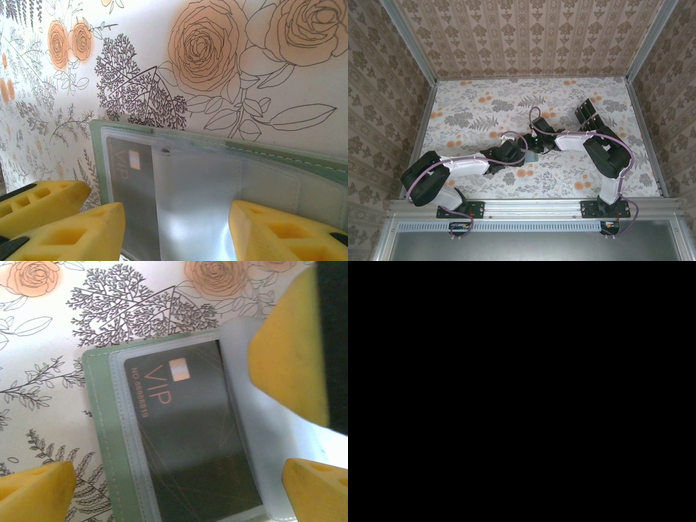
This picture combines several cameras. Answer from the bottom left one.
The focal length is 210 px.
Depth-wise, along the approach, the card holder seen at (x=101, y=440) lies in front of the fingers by 1 cm.
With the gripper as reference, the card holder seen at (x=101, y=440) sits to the left.
